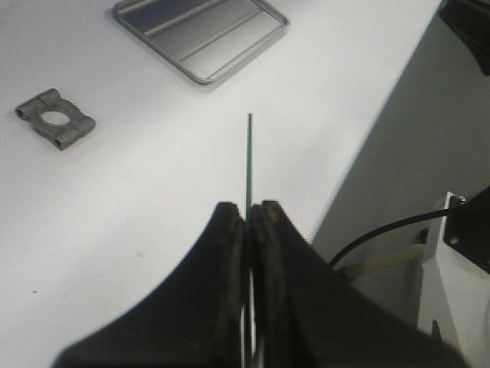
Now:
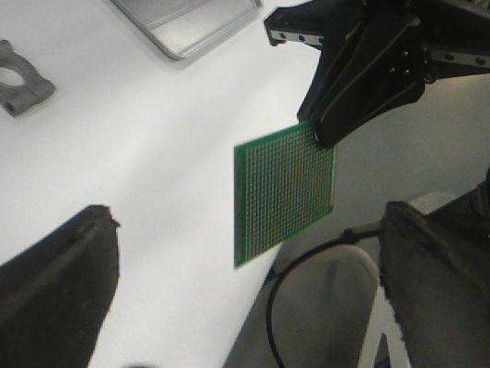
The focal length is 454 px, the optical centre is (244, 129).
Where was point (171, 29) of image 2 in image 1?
[199, 58]
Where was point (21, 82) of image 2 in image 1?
[67, 121]
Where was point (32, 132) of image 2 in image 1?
[77, 161]
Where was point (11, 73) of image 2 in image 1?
[59, 115]
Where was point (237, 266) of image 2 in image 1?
moved
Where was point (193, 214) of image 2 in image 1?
hidden
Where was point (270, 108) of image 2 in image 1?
[301, 117]
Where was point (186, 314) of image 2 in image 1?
hidden
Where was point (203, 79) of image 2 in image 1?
[232, 99]
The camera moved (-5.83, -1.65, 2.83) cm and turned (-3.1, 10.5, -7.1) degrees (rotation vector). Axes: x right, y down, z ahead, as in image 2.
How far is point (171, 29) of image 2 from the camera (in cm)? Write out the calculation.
Same point in image 1: (199, 58)
Lens distortion: small
Corrected for the turn = (199, 58) rotated by (3.1, -10.5, 7.1) degrees = (123, 19)
Shift in x = 123 − 171 = -48 px
Pixels from centre = 123 − 244 = -121 px
Depth = (focal length × move right − pixels from centre × move ahead) ÷ shift = (454 × (-5.83) − (-121) × 2.83) ÷ (-48) = (-2646.82 − (-342.43)) ÷ (-48) = -2304.39 ÷ (-48) = 48.0 cm
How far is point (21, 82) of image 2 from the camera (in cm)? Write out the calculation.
Same point in image 1: (67, 121)
Lens distortion: small
Corrected for the turn = (67, 121) rotated by (3.1, -10.5, 7.1) degrees = (-34, 65)
Shift in x = -34 − 21 = -55 px
Pixels from centre = -34 − 244 = -278 px
Depth = (focal length × move right − pixels from centre × move ahead) ÷ shift = (454 × (-5.83) − (-278) × 2.83) ÷ (-55) = (-2646.82 − (-786.74)) ÷ (-55) = -1860.08 ÷ (-55) = 33.8 cm
